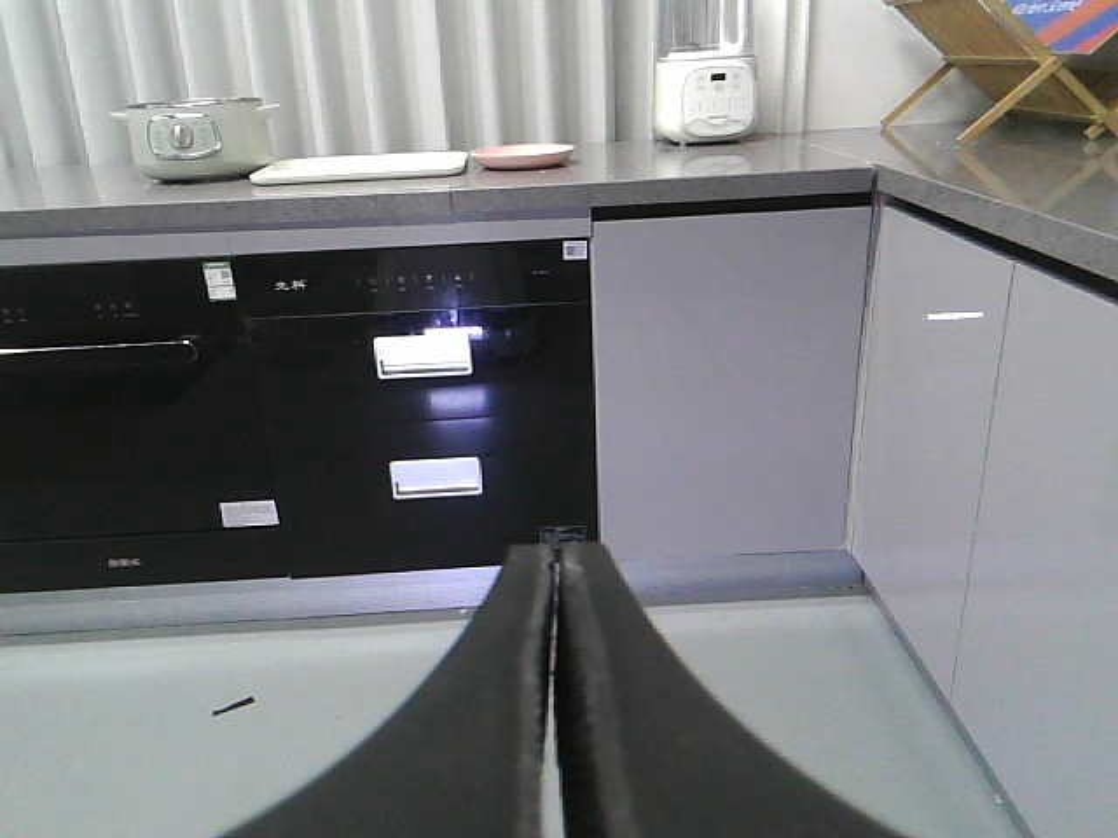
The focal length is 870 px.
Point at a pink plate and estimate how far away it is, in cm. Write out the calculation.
Pixel: (521, 156)
Endpoints: (470, 156), (570, 156)
Size in the image = 570 - 470 = 100 px
Actual size ≈ 18.0 cm
Distance from the camera = focal length · actual size / size in the image = 870 · 18.0 / 100 = 156.6 cm
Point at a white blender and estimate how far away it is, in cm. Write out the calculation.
Pixel: (704, 82)
Endpoints: (655, 72), (755, 72)
Size in the image = 755 - 655 = 100 px
Actual size ≈ 20.0 cm
Distance from the camera = focal length · actual size / size in the image = 870 · 20.0 / 100 = 174.0 cm
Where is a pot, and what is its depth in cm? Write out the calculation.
Pixel: (187, 138)
Endpoints: (194, 99), (198, 179)
Size in the image = √((198 - 194)² + (179 - 99)²) = 80 px
Actual size ≈ 13.5 cm
Distance from the camera = focal length · actual size / size in the image = 870 · 13.5 / 80 = 146.8 cm
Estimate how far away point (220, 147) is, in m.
1.538
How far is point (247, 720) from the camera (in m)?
1.447
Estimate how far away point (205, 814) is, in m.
1.260
